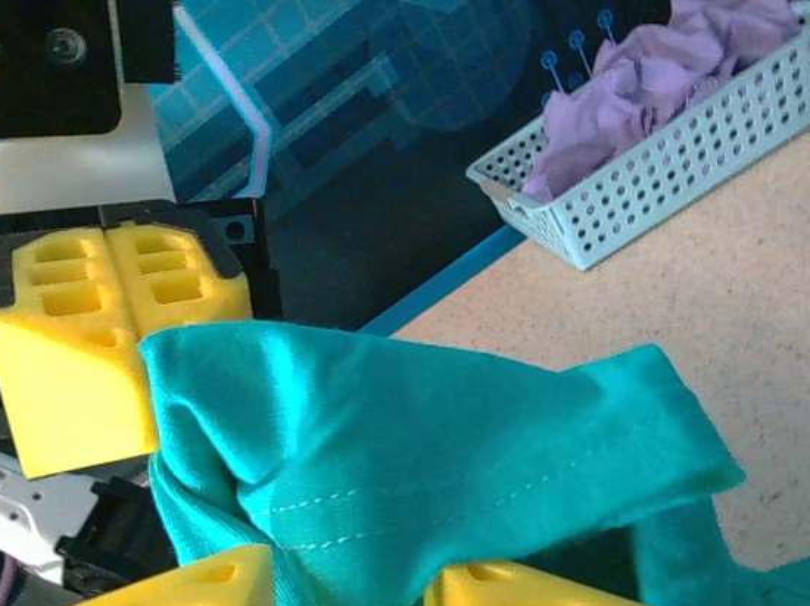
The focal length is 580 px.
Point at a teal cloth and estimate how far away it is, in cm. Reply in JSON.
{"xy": [389, 462], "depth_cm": 8.5}
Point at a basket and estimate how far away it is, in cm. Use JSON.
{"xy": [759, 111], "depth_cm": 48.1}
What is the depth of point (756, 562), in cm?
28.9
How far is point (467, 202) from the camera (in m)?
0.696
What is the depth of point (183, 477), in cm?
9.2
